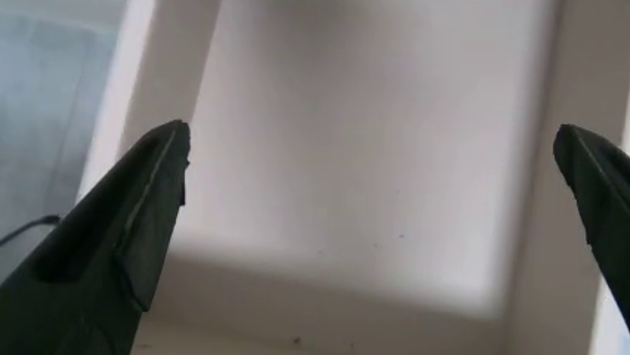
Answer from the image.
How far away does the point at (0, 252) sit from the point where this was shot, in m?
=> 0.588 m
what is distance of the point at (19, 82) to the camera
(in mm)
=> 856 mm
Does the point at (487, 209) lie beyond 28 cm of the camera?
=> yep
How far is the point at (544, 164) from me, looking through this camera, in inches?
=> 16.7 in
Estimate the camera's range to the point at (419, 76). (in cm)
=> 45.3 cm
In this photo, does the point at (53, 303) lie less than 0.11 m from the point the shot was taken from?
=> yep
